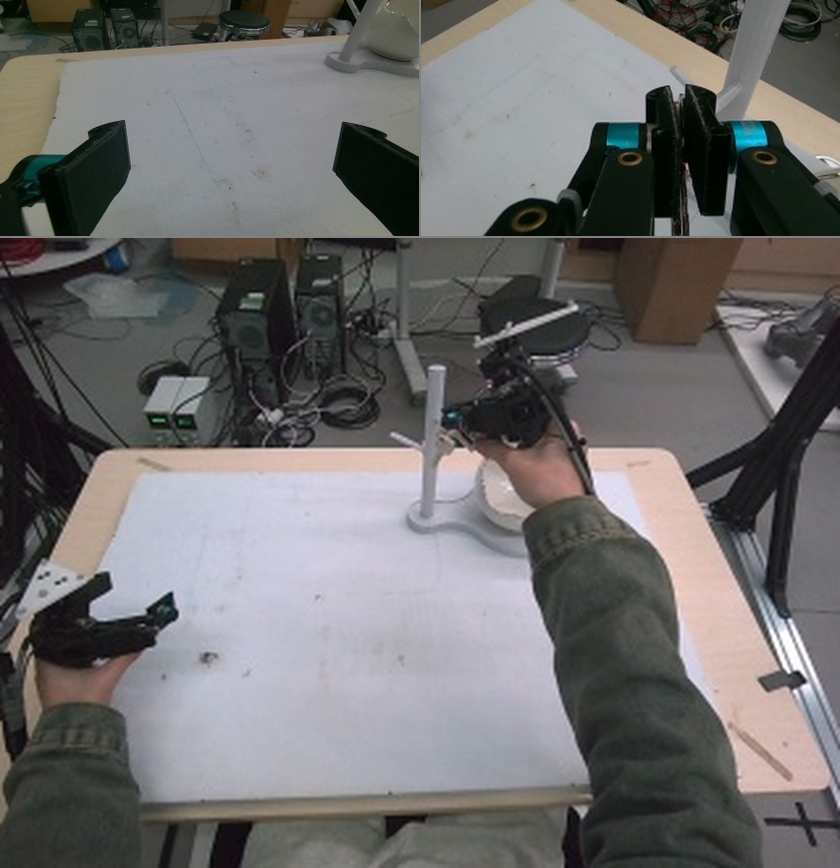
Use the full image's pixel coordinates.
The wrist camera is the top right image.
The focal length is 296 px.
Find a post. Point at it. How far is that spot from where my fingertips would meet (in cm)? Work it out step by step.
Where the fingertips would meet: at (670, 117), depth ~ 11.2 cm
Post: at (759, 32), depth ~ 15.1 cm
Ahead = object depth - fingertip depth = 15.1 - 11.2 = 3.9 cm
Right of the fingertips ~ 4.9 cm
Down from the fingertips ~ -4.1 cm
Distance = sqrt(ahead**2 + right**2 + down**2) = sqrt(3.9**2 + 4.9**2 + (-4.1)**2) = 7.5 cm
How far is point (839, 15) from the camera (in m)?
1.482
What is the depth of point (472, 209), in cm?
33.7
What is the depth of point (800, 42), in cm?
139.0
